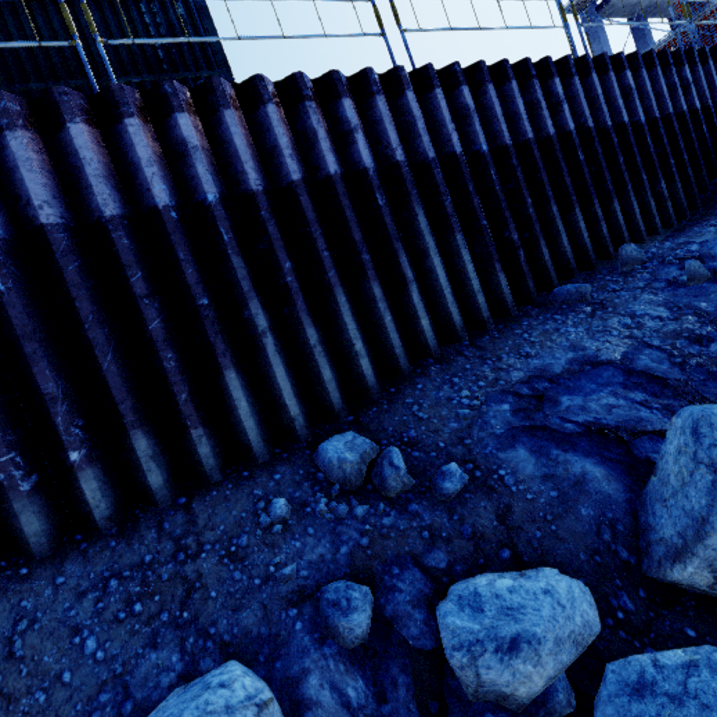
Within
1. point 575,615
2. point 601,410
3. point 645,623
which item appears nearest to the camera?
point 575,615

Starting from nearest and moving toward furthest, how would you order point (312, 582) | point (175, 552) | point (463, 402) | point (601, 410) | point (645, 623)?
point (645, 623), point (312, 582), point (175, 552), point (601, 410), point (463, 402)

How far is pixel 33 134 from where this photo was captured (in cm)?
409

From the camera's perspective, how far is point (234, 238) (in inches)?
185

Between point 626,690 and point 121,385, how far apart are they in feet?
13.9

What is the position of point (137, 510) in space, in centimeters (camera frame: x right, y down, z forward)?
(-207, 143, 408)

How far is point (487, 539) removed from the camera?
347cm

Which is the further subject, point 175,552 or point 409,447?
point 409,447

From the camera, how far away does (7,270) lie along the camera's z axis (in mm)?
3810

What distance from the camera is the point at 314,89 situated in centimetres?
550

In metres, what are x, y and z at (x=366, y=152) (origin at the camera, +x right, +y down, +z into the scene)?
(0.09, -2.53, 5.54)

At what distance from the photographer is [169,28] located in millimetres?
9776

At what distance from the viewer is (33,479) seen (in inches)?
148

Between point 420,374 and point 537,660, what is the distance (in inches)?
132

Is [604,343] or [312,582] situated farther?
[604,343]

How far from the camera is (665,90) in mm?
8638

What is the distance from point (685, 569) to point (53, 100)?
6244mm

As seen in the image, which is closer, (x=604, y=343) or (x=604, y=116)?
(x=604, y=343)

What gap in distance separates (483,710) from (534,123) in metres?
7.62

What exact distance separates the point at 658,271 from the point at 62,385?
7292 mm

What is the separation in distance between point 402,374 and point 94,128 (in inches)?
161

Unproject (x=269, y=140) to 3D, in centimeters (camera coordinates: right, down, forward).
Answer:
(-101, -246, 508)

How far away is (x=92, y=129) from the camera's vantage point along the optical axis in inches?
169
